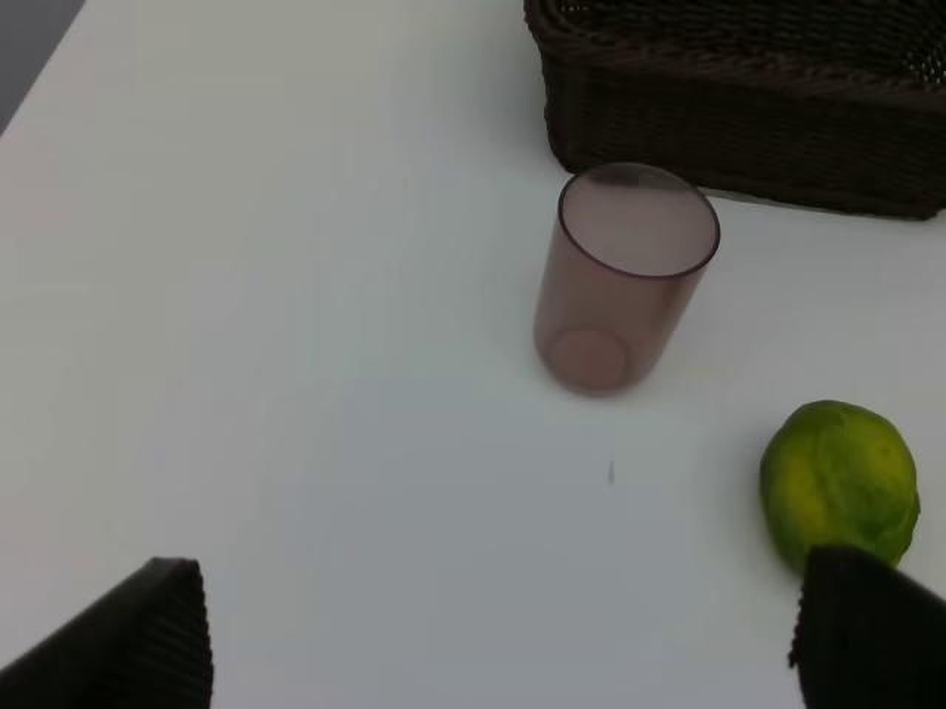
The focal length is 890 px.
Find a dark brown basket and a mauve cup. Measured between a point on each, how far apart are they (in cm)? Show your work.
Dark brown basket: pixel (803, 102), depth ≈ 45.9 cm
Mauve cup: pixel (636, 237), depth ≈ 40.5 cm
Gap across the image ≈ 12.0 cm
Depth gap = 45.9 - 40.5 = 5.4 cm
Total distance = sqrt(gap across the image^2 + depth gap^2) = sqrt(12.0^2 + 5.4^2) = 13.2 cm
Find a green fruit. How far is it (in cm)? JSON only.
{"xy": [838, 471], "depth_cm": 36.2}
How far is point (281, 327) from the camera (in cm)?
44.0
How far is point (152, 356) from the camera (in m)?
0.42
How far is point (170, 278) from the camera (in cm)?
45.0
